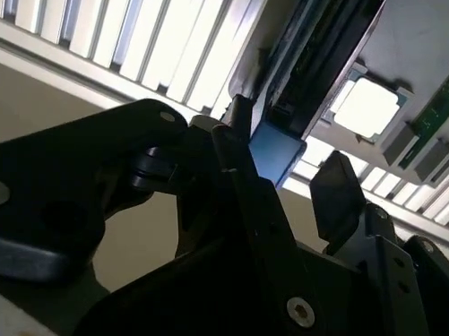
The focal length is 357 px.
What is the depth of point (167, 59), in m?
0.283
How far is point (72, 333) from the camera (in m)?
0.055
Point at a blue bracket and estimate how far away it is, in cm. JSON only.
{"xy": [275, 153], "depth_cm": 14.0}
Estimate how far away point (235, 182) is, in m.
0.094
